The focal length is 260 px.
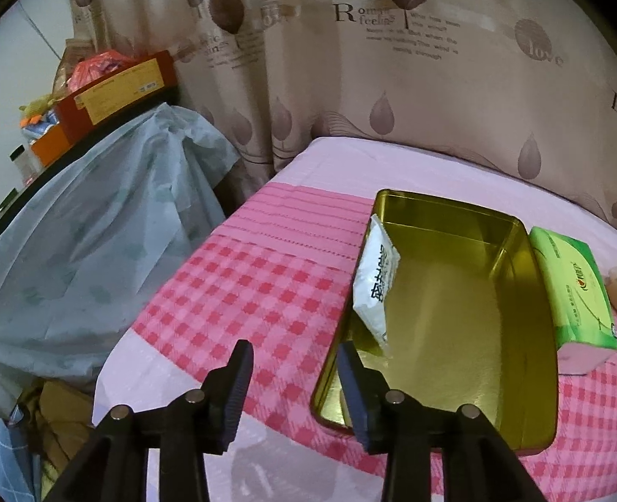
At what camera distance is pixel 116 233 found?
542 mm

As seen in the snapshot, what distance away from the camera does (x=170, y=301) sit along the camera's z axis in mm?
257

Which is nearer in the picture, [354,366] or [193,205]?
[354,366]

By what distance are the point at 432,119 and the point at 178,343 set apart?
1.738ft

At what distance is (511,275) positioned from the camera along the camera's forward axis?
22.1 cm

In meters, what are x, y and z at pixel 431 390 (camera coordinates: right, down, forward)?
(0.097, 0.105, 0.163)

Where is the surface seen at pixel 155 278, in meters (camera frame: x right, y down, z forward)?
(-0.418, 0.068, 0.622)

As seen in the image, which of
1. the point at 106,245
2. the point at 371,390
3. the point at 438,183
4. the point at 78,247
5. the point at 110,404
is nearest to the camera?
the point at 371,390

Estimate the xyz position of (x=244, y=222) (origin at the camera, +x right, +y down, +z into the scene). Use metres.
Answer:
(-0.085, -0.038, 0.340)

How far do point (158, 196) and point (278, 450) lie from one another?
0.657 m

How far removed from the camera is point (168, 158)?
23.59 inches

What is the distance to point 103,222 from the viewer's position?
0.504 meters

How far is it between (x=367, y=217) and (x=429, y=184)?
13.6 cm

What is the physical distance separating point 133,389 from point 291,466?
168 millimetres

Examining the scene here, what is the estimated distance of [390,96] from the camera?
0.419m

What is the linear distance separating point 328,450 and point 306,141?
554 mm

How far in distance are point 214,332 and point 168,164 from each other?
56.9 cm

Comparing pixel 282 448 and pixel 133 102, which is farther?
pixel 133 102

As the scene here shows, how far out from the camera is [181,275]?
0.929ft

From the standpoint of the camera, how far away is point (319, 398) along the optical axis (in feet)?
0.432

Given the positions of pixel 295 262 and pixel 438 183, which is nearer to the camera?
pixel 295 262

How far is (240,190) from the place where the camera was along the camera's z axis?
2.692 feet

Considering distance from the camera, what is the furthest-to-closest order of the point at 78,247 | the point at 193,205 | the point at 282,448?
the point at 193,205 > the point at 78,247 > the point at 282,448
